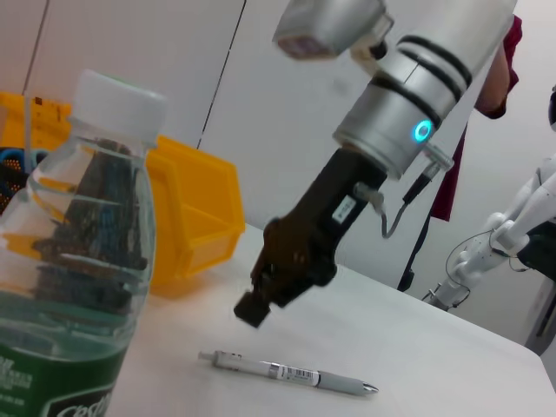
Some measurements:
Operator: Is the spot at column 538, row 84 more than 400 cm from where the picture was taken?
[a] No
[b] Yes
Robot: [a]
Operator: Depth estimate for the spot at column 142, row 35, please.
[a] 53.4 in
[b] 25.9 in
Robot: [b]
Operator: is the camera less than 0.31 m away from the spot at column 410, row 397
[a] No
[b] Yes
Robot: [a]
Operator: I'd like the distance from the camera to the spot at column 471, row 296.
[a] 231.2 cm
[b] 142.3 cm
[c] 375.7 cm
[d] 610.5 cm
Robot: [a]
